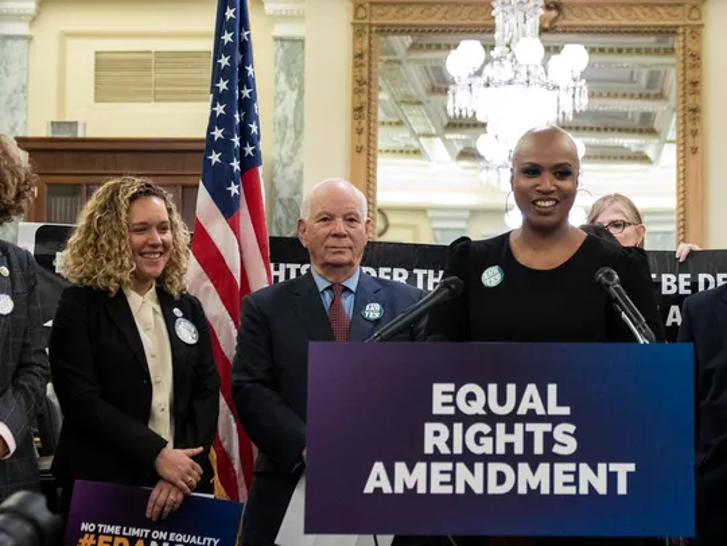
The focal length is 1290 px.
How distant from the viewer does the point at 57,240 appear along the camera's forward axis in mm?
5194

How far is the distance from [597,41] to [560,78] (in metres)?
1.92

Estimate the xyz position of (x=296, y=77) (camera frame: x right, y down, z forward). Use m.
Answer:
(-0.46, -1.39, 9.33)

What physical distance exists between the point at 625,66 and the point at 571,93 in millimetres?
3594

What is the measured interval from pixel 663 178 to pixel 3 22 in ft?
33.8

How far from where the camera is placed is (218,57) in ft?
17.0

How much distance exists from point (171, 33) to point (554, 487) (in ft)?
26.3

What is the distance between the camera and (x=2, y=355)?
284cm

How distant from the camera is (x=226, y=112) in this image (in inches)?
198

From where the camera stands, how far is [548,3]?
8.92 meters

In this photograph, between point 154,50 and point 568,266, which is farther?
point 154,50

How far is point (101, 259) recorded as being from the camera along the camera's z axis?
3.01 meters

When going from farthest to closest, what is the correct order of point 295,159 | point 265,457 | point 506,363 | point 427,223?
point 427,223
point 295,159
point 265,457
point 506,363

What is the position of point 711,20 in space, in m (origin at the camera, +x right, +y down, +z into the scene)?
(2.42, -1.76, 8.80)

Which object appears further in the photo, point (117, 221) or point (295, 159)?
point (295, 159)

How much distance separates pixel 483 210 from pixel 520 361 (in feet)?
55.1

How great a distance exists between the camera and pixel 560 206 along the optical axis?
97.8 inches

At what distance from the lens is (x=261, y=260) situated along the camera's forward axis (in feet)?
15.1

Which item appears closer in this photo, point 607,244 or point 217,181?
point 607,244

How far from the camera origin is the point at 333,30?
9154 mm

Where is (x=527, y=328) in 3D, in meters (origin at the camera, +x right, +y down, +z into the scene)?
(0.31, 0.11, 2.46)

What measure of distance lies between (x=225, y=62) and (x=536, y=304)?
9.73ft

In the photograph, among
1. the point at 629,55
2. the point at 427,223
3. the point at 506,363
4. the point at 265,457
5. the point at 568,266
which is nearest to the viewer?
the point at 506,363
